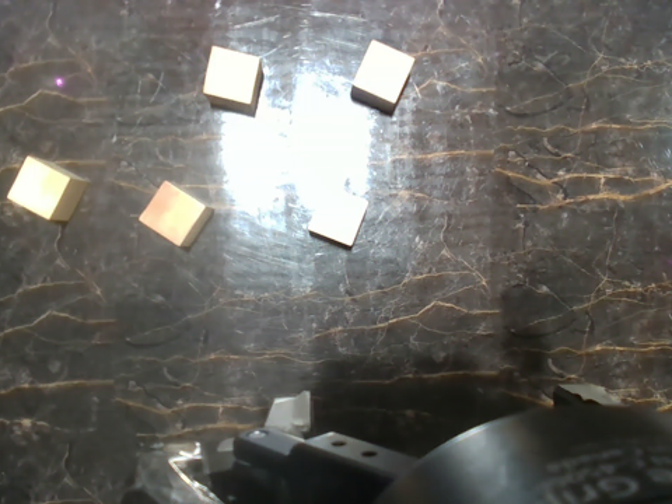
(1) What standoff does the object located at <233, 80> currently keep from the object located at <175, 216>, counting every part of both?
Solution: 2.2 in
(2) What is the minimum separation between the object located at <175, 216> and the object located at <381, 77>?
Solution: 4.6 in
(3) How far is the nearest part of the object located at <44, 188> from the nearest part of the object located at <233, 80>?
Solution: 3.7 in
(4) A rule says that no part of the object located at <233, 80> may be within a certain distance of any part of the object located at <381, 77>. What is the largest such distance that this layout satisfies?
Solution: 2.2 in
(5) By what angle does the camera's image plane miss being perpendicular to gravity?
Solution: 2°
